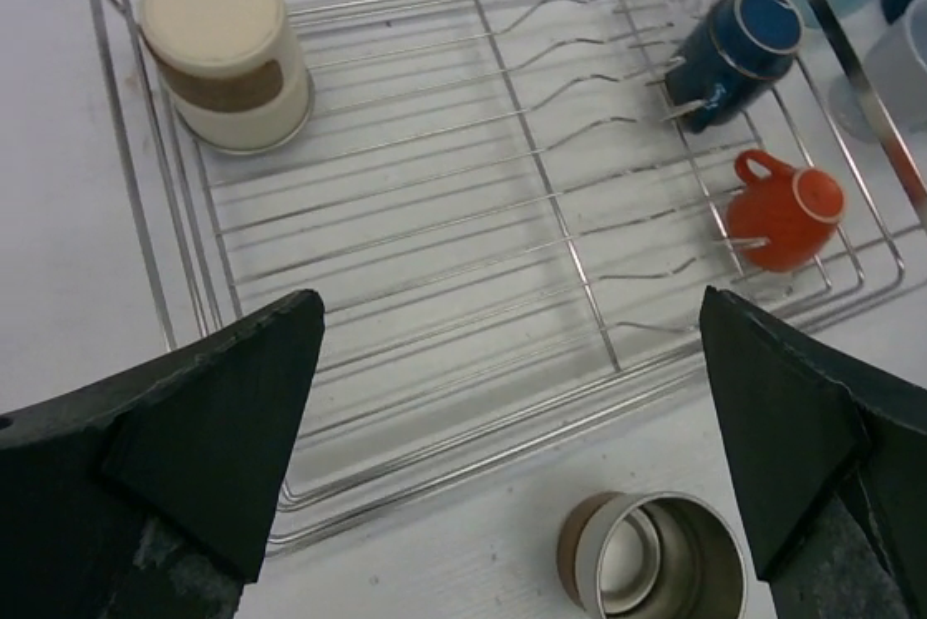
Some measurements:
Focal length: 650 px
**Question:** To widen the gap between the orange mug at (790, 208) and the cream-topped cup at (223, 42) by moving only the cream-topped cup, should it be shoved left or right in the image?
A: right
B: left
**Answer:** B

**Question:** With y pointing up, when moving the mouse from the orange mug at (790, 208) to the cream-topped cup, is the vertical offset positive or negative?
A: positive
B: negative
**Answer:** A

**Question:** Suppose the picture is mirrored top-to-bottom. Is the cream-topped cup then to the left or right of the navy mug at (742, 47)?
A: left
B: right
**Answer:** A

